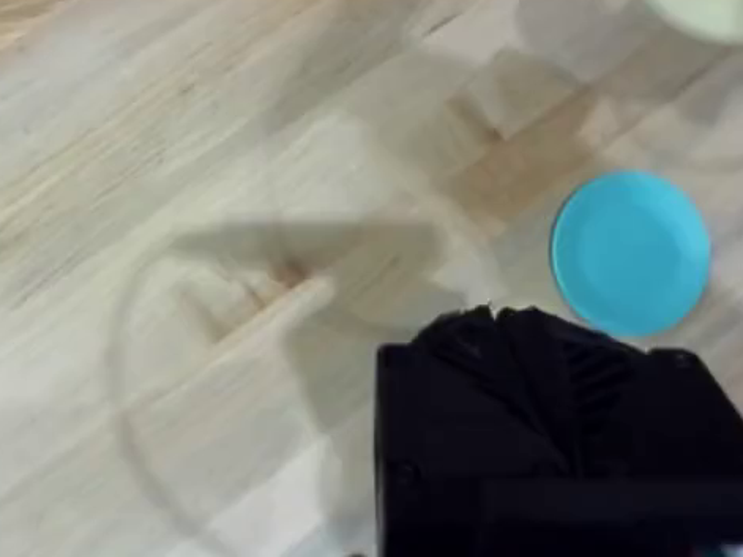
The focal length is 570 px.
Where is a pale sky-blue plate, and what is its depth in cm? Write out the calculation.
Pixel: (628, 243)
Edge pixels: (551, 253), (709, 253)
Size in the image = 709 - 551 = 158 px
Real size ≈ 11.4 cm
Depth = focal length × real size / size in the image = 570 × 11.4 / 158 = 41.1 cm
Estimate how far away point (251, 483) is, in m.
0.37
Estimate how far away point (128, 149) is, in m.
0.37
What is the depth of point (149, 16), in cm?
37.0
